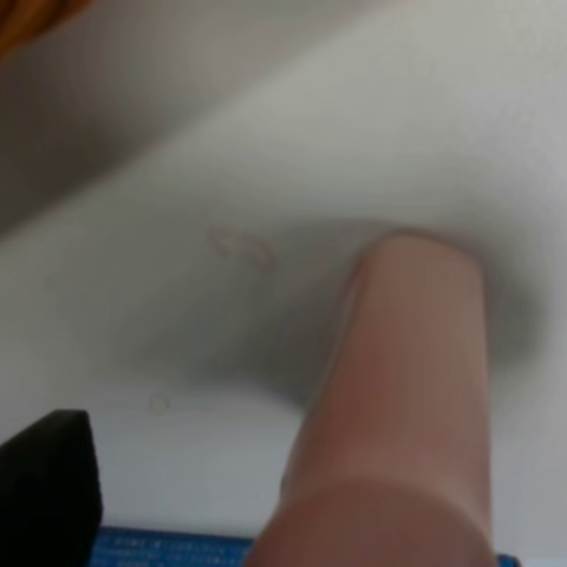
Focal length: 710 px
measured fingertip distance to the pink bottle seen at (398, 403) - 2.4 cm
